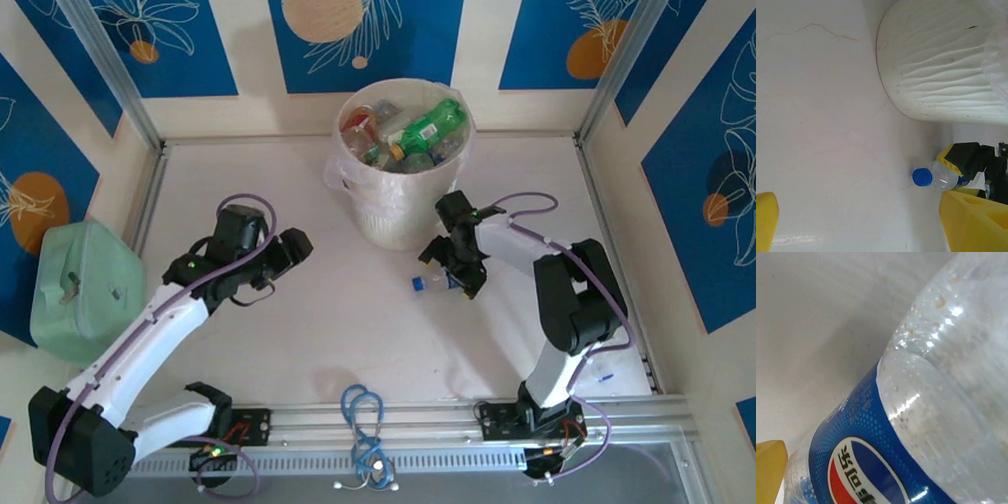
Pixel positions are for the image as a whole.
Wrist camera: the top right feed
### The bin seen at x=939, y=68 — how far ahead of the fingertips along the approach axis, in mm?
Approx. 181 mm.

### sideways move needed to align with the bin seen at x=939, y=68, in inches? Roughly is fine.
Looks like 4 in to the right.

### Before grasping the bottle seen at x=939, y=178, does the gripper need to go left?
No

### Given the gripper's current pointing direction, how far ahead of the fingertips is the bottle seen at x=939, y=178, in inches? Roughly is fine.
8 in forward.

